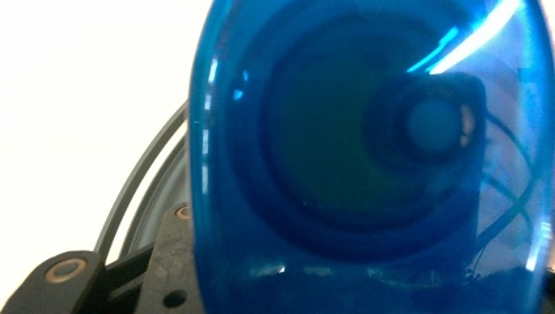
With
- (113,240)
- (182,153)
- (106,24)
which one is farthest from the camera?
(106,24)

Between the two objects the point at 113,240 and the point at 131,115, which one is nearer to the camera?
the point at 113,240

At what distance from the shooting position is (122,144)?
8.12 inches

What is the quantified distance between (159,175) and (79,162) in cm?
6.3

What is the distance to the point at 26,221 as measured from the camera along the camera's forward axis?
0.658 ft

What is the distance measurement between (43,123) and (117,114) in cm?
5.7

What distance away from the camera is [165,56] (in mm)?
215

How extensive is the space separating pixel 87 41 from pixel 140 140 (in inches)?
3.70

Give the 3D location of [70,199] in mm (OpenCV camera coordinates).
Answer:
(-148, 31, 202)

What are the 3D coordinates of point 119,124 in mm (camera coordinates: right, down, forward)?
(-116, -23, 208)

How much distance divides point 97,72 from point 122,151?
6.6cm

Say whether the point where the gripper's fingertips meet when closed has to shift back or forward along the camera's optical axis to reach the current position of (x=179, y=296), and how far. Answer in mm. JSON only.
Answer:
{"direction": "back", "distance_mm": 58}

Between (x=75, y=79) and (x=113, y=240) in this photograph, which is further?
(x=75, y=79)

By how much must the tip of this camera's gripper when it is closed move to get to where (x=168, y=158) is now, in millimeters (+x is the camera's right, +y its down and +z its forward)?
(-86, -5, 85)

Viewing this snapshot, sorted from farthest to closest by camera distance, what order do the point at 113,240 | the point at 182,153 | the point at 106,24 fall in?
the point at 106,24, the point at 182,153, the point at 113,240

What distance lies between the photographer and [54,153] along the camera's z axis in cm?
20.7

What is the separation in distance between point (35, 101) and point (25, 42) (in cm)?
5.1

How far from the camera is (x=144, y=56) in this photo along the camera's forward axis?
216 millimetres

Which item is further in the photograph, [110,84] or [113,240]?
[110,84]

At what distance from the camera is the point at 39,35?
22.2 centimetres

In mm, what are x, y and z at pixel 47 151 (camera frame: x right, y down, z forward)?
(-169, -4, 208)

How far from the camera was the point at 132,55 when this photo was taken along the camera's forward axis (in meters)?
0.216

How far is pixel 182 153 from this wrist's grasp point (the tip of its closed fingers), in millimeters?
117

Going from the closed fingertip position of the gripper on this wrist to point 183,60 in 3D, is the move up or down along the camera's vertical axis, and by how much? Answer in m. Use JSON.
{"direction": "up", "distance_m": 0.079}

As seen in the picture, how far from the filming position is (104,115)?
0.689 ft

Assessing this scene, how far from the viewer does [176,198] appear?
0.645ft

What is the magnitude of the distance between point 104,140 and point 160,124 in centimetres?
4.3
